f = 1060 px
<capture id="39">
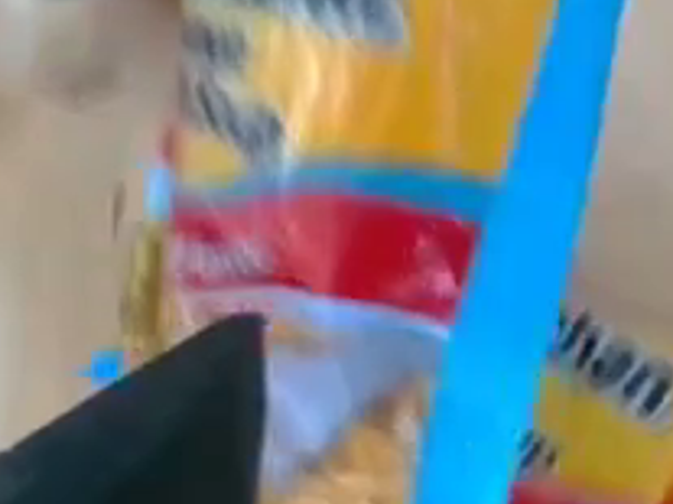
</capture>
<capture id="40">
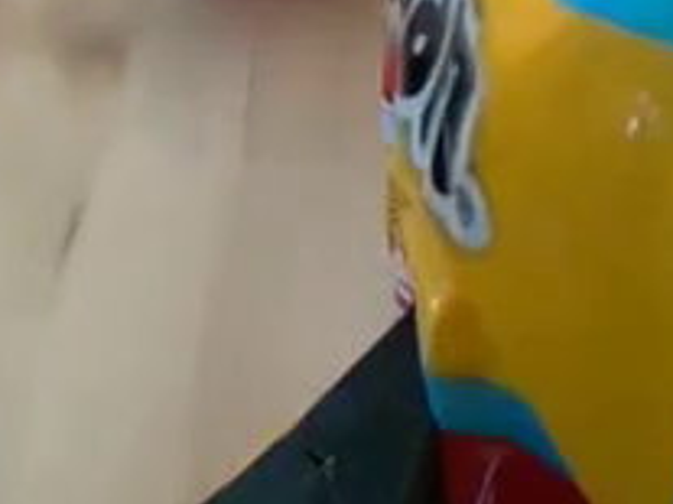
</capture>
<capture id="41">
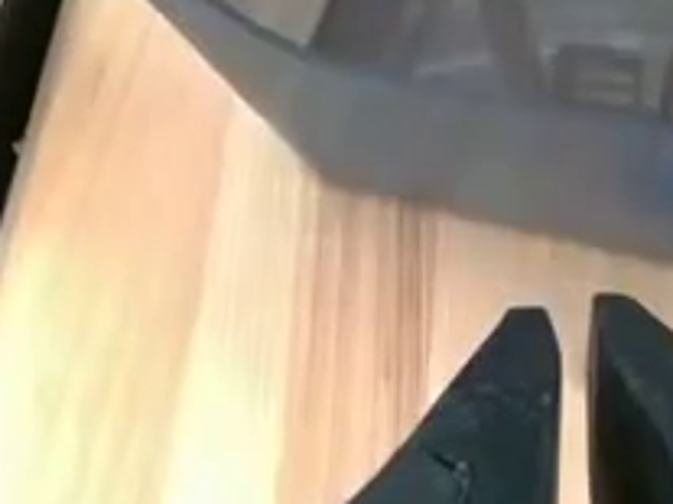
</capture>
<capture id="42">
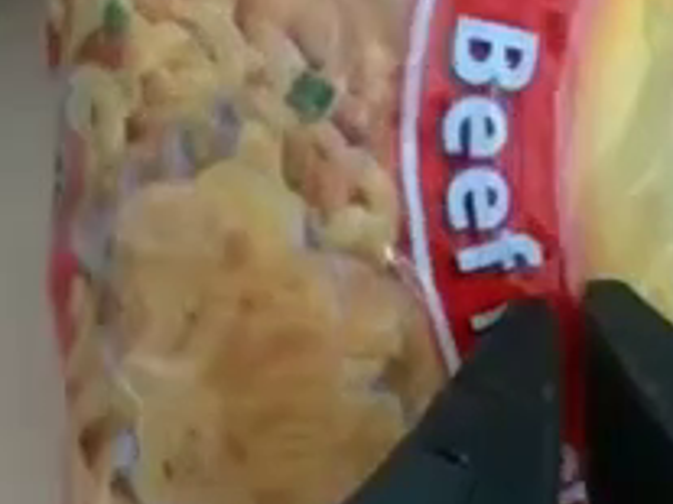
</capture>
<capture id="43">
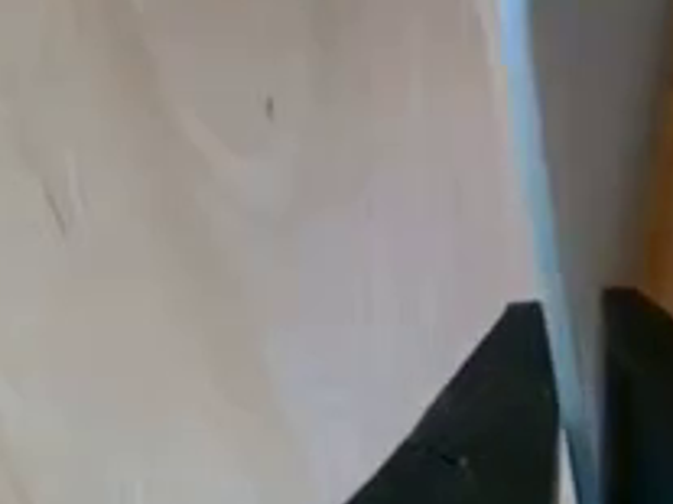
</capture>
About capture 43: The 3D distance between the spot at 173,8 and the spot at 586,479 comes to 3.4 inches.
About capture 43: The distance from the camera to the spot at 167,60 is 5.8 inches.
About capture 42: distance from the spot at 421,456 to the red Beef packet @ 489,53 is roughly 1.8 inches
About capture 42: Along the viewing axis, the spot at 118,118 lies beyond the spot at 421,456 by 1.2 inches.
